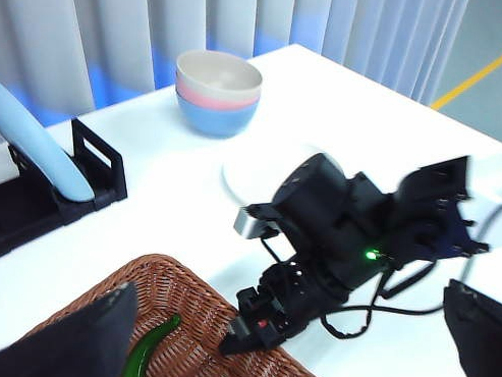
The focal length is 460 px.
Where's the basket seen at (264, 376) relative to the claw, left or right? -> Pretty sure it's left.
Does the TCP fall short of the basket seen at (264, 376) after 22 inches along its heading? -> no
